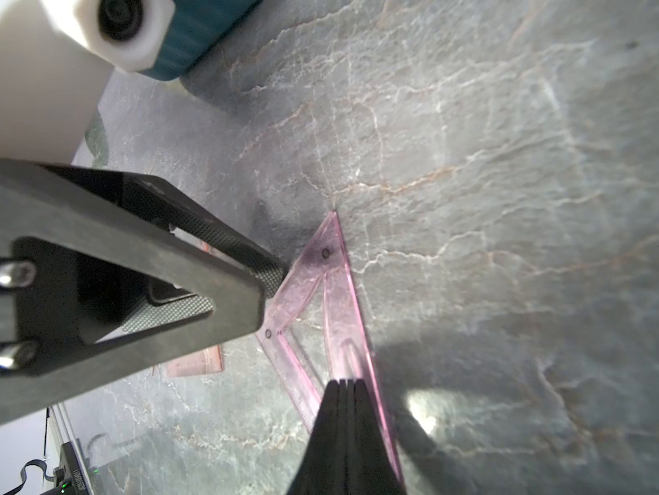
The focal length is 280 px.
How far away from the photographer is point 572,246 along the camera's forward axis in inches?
2.54

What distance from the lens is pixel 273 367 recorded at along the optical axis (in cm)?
13.5

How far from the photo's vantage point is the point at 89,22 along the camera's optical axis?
7.8 centimetres

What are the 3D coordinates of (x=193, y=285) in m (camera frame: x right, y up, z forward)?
(-0.039, -0.010, 0.082)

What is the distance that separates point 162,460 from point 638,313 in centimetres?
28.3

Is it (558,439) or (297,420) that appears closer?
(558,439)

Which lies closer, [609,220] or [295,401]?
[609,220]

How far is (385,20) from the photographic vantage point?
99mm

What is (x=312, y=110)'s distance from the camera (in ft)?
0.40

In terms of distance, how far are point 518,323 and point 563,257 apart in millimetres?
19

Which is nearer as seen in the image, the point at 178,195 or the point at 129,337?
the point at 129,337

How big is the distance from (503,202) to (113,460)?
40.7 cm

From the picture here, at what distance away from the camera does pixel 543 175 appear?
0.224 ft

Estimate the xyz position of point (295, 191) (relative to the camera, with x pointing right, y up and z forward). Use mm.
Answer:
(-15, 24, 128)

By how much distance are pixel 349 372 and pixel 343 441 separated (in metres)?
0.04

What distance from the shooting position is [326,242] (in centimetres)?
11.5

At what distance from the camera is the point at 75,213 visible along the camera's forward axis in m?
0.07

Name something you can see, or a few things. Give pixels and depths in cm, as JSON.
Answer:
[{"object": "storage box", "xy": [200, 38], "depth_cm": 16.3}, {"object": "table", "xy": [501, 215], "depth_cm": 7.4}]
